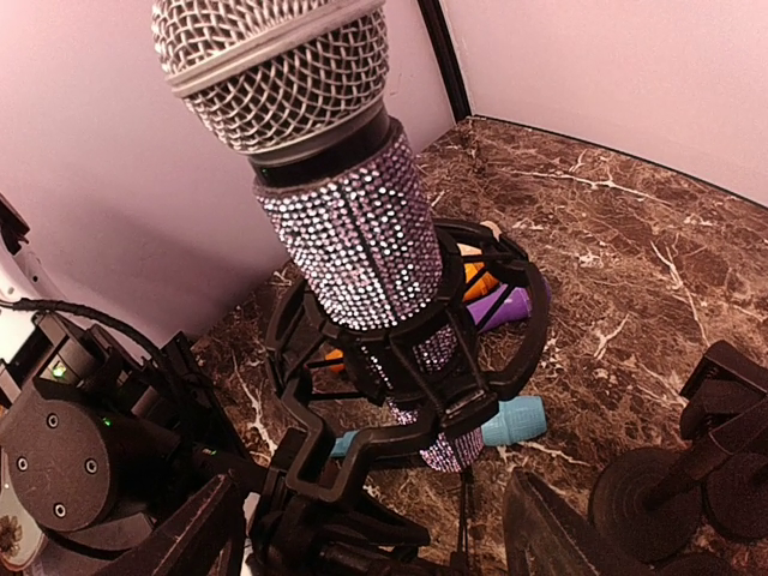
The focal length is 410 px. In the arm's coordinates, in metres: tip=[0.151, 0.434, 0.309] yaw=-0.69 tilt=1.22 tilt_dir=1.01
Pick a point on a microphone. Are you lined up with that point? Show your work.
Microphone: at (349, 235)
Where the gripper would land if lowered straight down: (483, 565)
Offset right in the image ≈ 0.009 m (measured parallel to the ground, though from here the point appears left of the landing spot)
Offset up in the image ≈ 0.047 m
Image right, in the arm's axes = (cos(yaw), sin(yaw)) = (cos(-0.69), sin(-0.69)) = (0.771, -0.637)
Image up, in the arm's axes = (-sin(yaw), cos(yaw)) = (0.637, 0.771)
Move = offset right × image right + offset up × image up = 0.009 × (0.771, -0.637) + 0.047 × (0.637, 0.771) = (0.037, 0.031) m
Goal = tip + move = (0.151, 0.434) + (0.037, 0.031) = (0.188, 0.465) m
Distance to move = √(0.037² + 0.031²) = 0.048 m
Lined up (within 0.02 m)? 0.048 ≥ 0.02, so no
